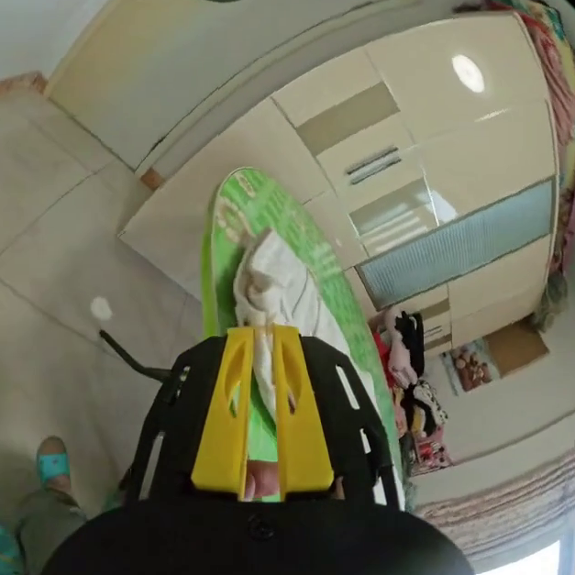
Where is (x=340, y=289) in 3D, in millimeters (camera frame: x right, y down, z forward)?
(201, 4, 977)

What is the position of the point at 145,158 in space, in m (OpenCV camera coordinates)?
(-0.955, -0.956, 1.547)

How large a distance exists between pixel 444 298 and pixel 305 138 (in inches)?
60.38

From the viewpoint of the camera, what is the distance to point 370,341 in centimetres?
115.5

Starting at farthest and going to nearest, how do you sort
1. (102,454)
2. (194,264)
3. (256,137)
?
1. (194,264)
2. (256,137)
3. (102,454)

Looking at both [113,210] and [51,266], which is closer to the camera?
[51,266]

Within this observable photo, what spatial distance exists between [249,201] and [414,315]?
1760 millimetres

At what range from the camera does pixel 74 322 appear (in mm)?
826

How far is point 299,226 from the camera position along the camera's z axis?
79.0 centimetres

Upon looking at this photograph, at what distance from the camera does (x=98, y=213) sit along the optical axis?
3.862ft

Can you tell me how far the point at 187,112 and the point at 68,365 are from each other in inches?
63.15

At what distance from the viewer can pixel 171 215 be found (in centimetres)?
121.8

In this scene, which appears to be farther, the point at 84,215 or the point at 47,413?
the point at 84,215

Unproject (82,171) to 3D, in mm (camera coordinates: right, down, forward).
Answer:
(-1183, -768, 1175)

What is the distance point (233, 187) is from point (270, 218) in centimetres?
12.3

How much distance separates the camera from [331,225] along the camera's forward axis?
138.3cm

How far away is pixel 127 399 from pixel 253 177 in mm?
1008

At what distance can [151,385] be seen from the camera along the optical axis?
3.433 ft

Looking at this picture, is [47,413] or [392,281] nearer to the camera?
[47,413]

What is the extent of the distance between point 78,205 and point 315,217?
50.12 inches

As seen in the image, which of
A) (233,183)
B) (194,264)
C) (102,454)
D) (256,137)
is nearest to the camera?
(233,183)

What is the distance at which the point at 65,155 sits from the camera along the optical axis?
1.080 m

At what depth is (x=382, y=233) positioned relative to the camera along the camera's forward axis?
1434 mm
